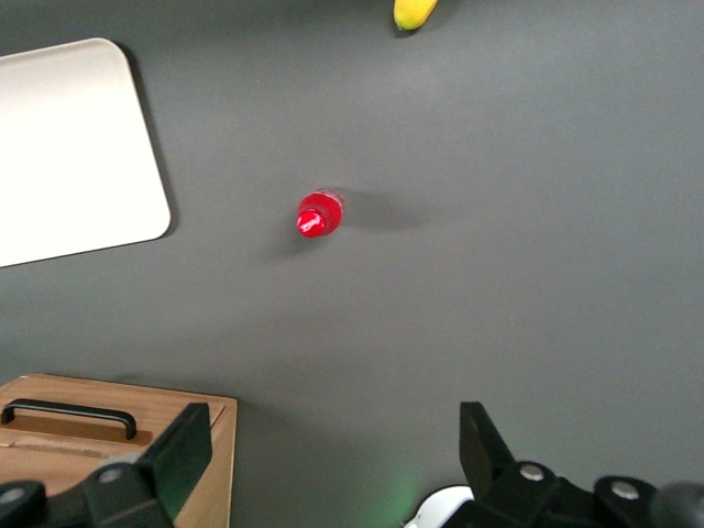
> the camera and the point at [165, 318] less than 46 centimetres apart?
No
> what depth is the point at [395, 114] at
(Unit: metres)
Its depth is about 0.567 metres.
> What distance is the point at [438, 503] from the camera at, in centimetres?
Estimated at 69.2 centimetres.
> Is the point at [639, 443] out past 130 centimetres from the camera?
No
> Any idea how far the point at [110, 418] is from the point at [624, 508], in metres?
Just about 0.628 metres.
